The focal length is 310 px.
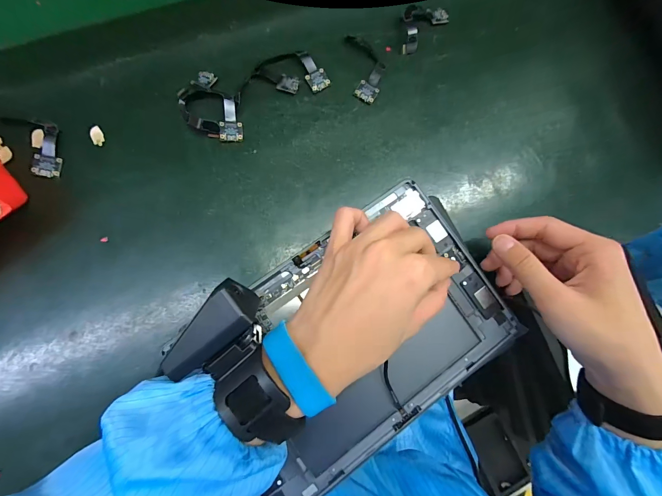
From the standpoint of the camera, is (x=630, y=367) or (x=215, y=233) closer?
(x=630, y=367)

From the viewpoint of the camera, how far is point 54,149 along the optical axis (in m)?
0.283

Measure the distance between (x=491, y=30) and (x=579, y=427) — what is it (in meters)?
0.398

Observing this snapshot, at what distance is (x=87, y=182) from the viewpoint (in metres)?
0.282

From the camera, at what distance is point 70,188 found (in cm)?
28.1

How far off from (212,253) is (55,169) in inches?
6.12

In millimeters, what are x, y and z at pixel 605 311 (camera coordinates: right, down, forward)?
(187, 44, 214)

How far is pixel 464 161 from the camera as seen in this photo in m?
0.322

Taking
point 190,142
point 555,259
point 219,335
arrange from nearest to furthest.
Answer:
point 219,335, point 555,259, point 190,142

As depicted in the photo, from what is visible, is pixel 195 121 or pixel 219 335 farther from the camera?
pixel 195 121

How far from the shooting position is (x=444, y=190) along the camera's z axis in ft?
1.041

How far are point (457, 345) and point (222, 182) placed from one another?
0.857 feet

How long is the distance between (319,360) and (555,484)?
0.840 ft

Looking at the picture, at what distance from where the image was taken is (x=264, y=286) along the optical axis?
0.261 meters

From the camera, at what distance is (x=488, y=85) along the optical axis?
0.335 m

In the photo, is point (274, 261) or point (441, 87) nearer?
point (274, 261)

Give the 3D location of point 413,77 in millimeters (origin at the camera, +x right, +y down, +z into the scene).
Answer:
(86, -178, 327)

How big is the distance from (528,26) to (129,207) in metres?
0.468

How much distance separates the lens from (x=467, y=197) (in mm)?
317

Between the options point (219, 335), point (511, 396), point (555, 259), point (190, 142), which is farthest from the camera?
point (511, 396)

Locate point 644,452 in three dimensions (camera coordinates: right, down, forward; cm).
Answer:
(22.2, 14.5, 22.3)

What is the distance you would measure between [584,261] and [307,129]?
260 millimetres

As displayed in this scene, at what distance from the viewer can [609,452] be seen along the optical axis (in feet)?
0.774
